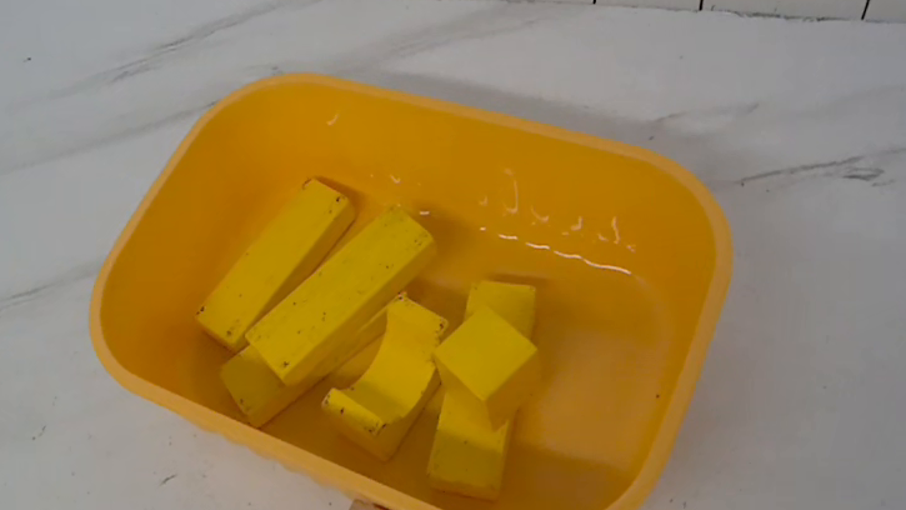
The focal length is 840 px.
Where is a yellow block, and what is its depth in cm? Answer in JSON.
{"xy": [311, 223], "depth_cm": 41.6}
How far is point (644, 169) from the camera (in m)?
0.34
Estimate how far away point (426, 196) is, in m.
0.41
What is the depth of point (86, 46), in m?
0.55
